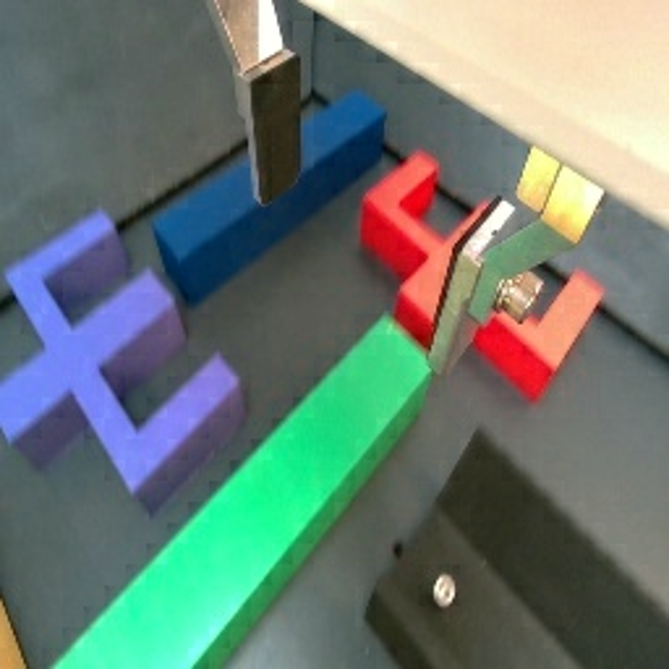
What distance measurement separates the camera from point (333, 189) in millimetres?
338

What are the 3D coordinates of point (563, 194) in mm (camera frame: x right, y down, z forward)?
(52, -23, 89)

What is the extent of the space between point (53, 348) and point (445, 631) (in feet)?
0.778

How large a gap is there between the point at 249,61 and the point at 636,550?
0.849ft

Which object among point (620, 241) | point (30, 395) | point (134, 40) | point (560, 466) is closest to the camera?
point (30, 395)

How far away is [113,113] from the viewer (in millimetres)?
309

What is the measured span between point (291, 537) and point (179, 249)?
0.156 m

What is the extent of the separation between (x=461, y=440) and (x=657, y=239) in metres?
0.167

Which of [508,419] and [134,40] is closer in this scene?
[508,419]

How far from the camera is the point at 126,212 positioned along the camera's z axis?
0.316 metres

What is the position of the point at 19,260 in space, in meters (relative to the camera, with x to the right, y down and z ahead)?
(-0.213, -0.040, 0.280)

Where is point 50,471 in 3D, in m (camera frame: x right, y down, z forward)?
(-0.156, 0.057, 0.229)

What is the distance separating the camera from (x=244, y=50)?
124 millimetres

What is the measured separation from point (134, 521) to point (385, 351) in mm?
152

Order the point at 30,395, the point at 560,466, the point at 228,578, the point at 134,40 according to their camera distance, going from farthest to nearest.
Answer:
the point at 134,40 > the point at 560,466 > the point at 30,395 > the point at 228,578

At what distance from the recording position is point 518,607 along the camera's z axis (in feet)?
0.645

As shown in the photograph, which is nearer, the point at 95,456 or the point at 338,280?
the point at 95,456

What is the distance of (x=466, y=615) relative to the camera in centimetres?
19.5

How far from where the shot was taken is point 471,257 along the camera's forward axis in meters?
0.110

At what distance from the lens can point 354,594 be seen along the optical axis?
204mm

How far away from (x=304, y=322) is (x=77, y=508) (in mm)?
156

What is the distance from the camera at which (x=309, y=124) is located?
0.329 m

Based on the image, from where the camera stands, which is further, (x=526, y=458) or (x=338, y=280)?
(x=338, y=280)
